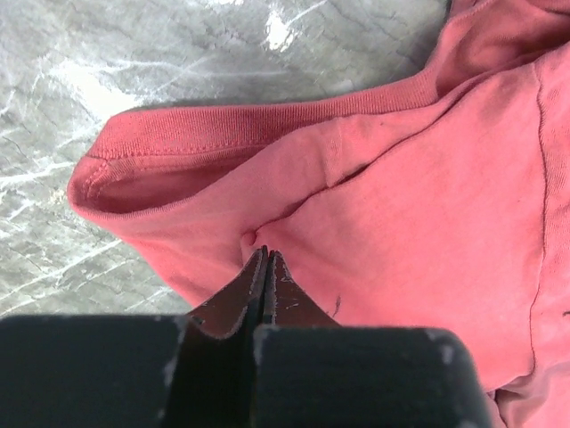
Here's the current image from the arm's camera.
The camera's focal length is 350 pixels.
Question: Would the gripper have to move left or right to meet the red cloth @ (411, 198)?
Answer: right

